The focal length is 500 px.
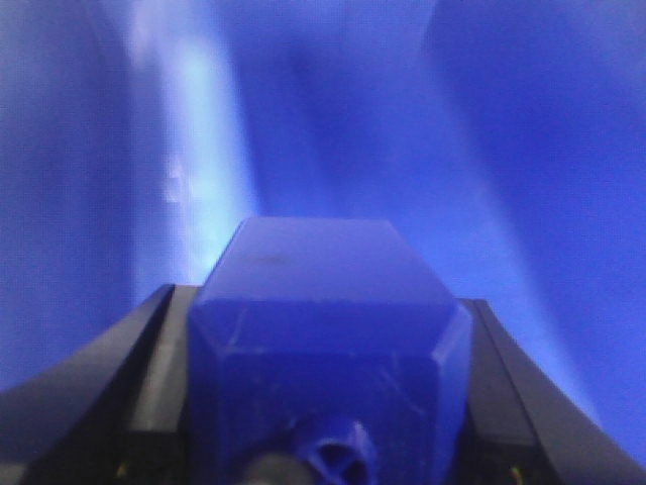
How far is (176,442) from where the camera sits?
0.07 m

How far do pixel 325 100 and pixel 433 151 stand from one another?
9.9cm

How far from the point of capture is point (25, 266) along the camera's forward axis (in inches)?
10.02

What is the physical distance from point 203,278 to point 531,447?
29.0cm

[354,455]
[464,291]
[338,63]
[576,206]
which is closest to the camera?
[354,455]

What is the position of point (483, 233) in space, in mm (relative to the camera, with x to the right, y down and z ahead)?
(127, 9, 373)

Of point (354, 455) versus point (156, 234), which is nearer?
point (354, 455)

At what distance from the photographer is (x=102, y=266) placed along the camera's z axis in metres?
0.34

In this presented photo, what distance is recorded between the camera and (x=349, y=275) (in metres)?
0.09

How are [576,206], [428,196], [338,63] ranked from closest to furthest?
1. [576,206]
2. [428,196]
3. [338,63]

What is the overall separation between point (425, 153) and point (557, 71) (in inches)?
4.44

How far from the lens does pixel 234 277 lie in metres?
0.08

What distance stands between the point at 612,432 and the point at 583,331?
6.0cm

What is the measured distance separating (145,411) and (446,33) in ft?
1.44

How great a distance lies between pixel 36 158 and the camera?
0.28 metres

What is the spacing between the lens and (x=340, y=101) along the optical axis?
1.385 ft

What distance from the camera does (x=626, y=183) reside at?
28.0cm

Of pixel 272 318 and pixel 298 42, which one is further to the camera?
pixel 298 42

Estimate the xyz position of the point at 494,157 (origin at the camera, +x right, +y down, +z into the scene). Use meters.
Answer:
(0.142, -0.050, 0.393)

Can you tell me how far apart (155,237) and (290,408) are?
302 millimetres

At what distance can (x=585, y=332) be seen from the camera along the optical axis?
318 millimetres

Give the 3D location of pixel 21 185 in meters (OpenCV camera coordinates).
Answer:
(-0.150, -0.019, 0.261)

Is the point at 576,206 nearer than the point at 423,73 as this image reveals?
Yes
